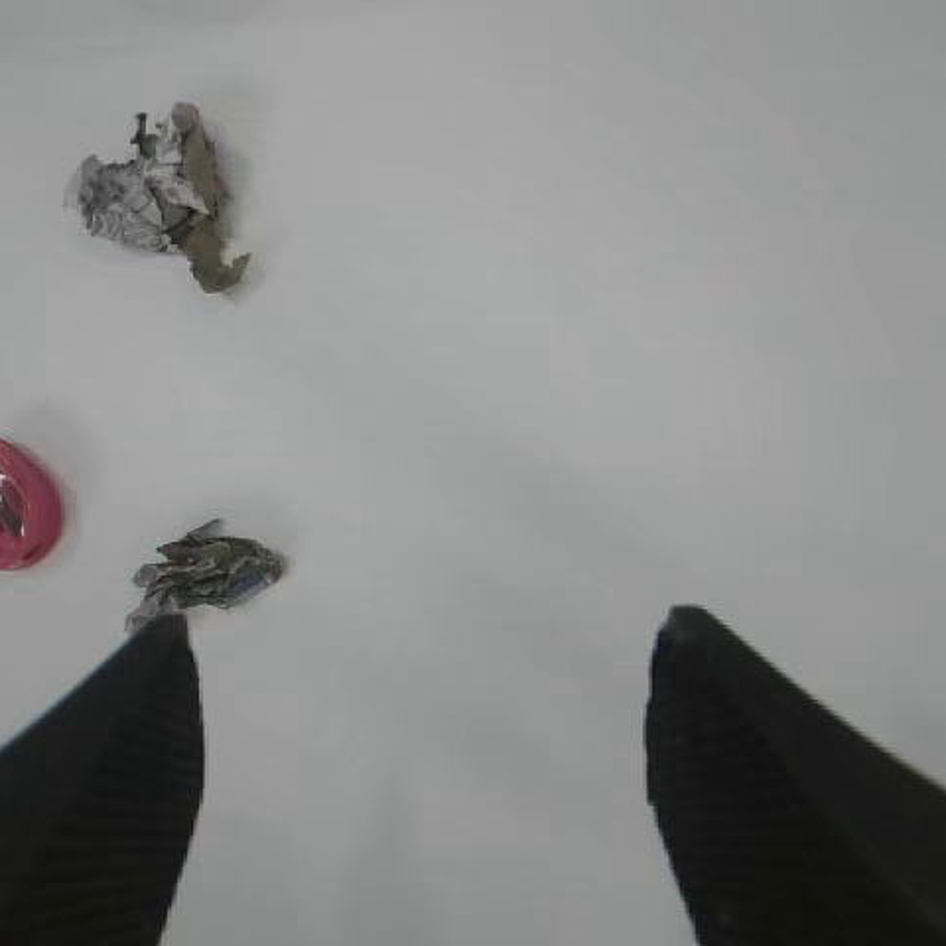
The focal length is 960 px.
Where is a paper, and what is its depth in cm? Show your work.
Location: (154, 202)
Endpoints: (89, 231), (226, 187)
Apparent span = sqrt((226 - 89)^2 + (231 - 187)^2) = 144 px
Real span ≈ 4.6 cm
Distance = focal length * real span / apparent span = 960 * 4.6 / 144 = 30.7 cm
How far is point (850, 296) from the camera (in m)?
0.305
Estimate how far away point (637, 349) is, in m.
0.310
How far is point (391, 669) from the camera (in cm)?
30.8
